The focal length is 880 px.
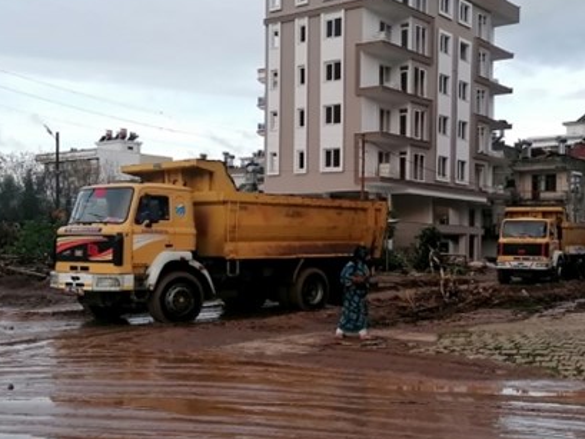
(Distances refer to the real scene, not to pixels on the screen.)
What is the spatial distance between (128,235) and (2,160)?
6251 centimetres

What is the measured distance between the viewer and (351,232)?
21.9 metres

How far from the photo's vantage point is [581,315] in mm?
19858

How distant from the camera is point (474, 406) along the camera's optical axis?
30.4ft

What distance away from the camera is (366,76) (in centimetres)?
5332

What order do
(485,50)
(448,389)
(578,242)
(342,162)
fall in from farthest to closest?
(485,50)
(342,162)
(578,242)
(448,389)

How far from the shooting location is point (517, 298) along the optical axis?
1010 inches

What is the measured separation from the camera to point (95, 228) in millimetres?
16972

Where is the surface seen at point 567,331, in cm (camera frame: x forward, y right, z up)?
(1562, 483, -196)

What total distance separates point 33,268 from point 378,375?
21.7 metres

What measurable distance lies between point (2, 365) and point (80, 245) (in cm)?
523

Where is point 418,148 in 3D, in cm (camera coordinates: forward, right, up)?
(5661, 805, 458)

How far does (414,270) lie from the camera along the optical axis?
139 feet

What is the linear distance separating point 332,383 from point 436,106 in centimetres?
4996

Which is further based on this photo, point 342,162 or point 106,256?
point 342,162

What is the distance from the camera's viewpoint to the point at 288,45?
5535cm

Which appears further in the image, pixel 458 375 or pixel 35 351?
pixel 35 351

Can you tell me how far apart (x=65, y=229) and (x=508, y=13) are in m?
57.2

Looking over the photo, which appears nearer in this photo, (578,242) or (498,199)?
(578,242)

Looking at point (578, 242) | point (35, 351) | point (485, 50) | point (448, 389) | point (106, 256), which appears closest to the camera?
point (448, 389)

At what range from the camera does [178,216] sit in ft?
58.7

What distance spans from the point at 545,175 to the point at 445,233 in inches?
652

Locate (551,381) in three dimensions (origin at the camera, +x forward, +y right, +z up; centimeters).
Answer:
(1116, 325, -203)
